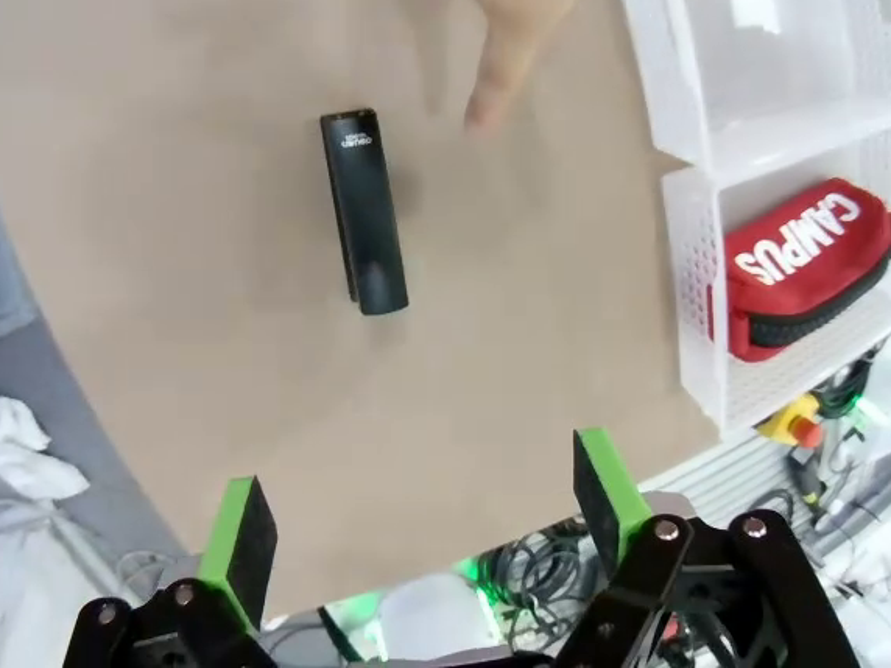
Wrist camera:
the stapler at pixel column 363, row 210 grasp width:
31 mm
the stapler at pixel column 363, row 210 length estimate:
113 mm
the pouch at pixel column 813, row 263 distance to camera:
365 mm
